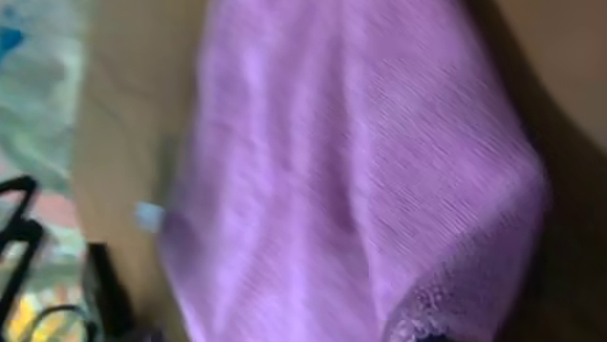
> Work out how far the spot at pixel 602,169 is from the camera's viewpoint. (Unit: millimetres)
112 millimetres
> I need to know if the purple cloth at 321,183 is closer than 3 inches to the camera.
no
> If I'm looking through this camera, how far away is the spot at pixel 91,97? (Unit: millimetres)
665 millimetres
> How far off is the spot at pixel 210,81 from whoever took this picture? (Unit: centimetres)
28.1 centimetres
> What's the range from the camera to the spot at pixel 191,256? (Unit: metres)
0.283 metres
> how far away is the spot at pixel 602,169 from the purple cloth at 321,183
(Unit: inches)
3.9 inches
